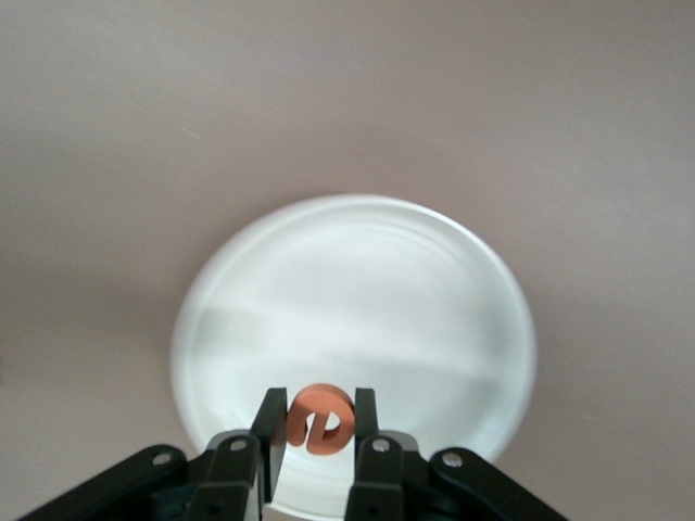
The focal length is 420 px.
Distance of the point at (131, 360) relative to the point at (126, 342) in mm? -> 12
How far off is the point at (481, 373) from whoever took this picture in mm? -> 256
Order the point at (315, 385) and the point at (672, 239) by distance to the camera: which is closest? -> point at (315, 385)
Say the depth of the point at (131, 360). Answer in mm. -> 251
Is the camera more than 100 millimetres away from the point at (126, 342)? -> Yes
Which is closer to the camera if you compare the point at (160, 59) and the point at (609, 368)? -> point at (160, 59)
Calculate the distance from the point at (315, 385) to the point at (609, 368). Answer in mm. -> 222
